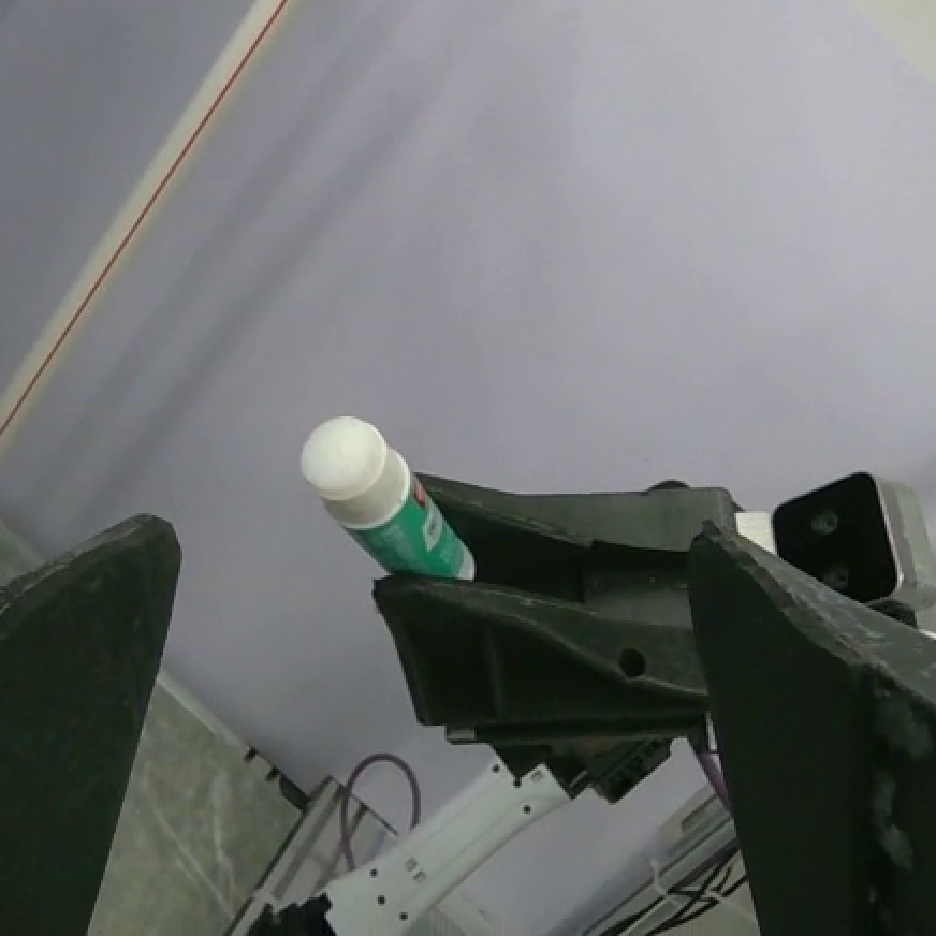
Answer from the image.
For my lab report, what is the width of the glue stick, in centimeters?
The glue stick: about 1.8 centimetres.
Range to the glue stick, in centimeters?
The camera is 17.9 centimetres from the glue stick.
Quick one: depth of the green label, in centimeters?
I'd estimate 20.8 centimetres.
